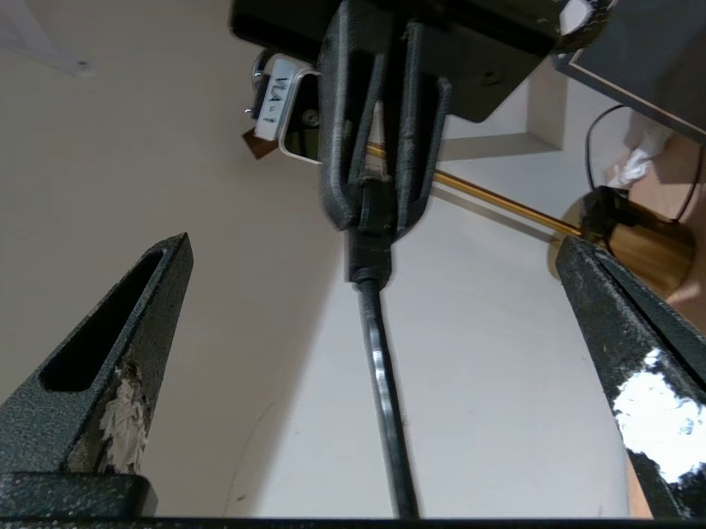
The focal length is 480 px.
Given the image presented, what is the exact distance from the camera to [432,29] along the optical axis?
0.529 ft

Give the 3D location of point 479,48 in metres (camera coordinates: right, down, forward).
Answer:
(0.044, -0.076, 0.170)

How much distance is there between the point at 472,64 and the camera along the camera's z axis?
0.576 feet

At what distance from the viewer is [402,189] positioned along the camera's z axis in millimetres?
138

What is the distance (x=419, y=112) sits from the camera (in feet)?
0.49

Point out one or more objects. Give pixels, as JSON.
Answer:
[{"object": "cable", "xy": [379, 367]}]

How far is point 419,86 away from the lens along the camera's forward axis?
15.2cm

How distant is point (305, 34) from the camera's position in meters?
0.18

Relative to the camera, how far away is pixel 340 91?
0.14 m

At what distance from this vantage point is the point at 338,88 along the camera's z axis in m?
0.14
